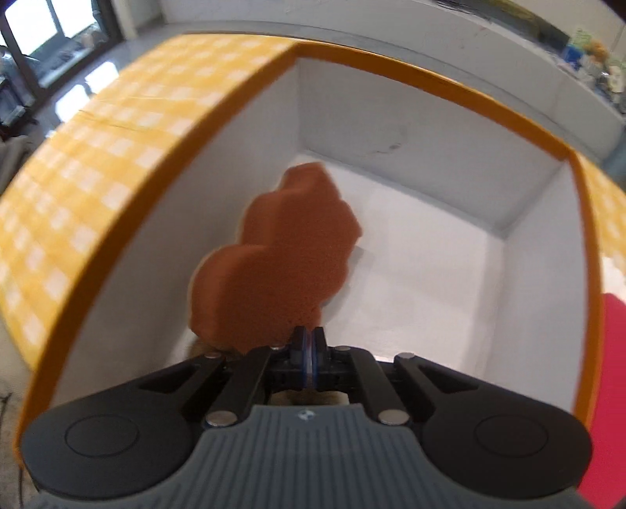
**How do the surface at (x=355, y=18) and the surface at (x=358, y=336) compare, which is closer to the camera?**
the surface at (x=358, y=336)

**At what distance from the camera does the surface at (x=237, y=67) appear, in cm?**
around 34.3 cm

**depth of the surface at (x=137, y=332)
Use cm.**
around 13.4 cm

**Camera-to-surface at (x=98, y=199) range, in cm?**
around 24.7 cm

